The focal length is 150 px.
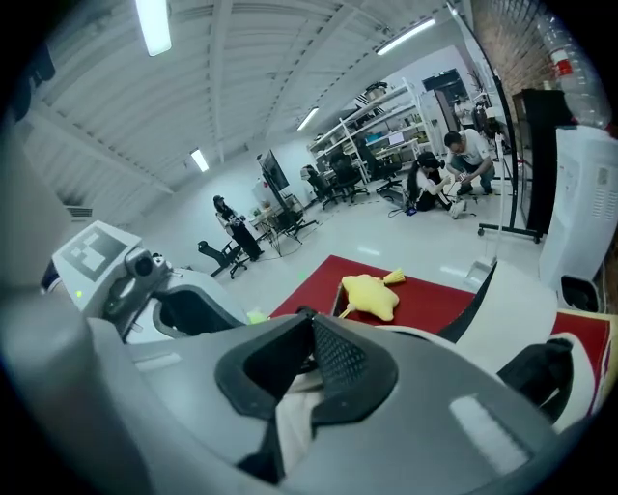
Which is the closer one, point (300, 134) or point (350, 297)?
point (350, 297)

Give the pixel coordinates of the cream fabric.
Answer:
(292, 415)

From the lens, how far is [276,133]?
4.143m

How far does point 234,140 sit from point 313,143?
2.530 meters

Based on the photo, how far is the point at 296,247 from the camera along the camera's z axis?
2.617m

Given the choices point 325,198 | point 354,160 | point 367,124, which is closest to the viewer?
point 367,124

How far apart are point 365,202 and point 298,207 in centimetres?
228.3

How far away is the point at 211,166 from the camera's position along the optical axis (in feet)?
11.570

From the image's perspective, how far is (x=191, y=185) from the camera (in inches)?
131.10

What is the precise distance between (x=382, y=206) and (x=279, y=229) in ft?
8.471

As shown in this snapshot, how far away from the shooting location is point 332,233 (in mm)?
2355

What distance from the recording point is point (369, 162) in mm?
2505

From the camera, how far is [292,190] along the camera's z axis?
4612 millimetres

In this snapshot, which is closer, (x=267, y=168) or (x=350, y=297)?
(x=350, y=297)

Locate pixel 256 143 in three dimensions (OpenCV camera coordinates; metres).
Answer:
(-1.805, -3.183, 3.962)

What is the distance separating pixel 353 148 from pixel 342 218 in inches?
95.70

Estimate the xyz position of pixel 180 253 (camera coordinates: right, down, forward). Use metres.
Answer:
(-3.831, 0.315, 3.339)

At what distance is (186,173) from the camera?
10.318ft
